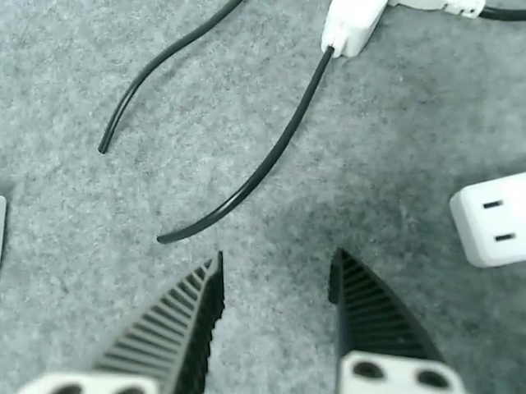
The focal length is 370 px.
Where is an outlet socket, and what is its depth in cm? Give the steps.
Location: (492, 231)
Edges: (485, 182), (505, 264)
Size in the image = sqrt((505 - 485)**2 + (264 - 182)**2) = 84 px
True size ~ 3.0 cm
Depth = focal length * true size / size in the image = 370 * 3.0 / 84 = 13.2 cm
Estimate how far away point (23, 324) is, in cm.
18.6
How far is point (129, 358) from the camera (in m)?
0.08
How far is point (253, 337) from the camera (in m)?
0.16
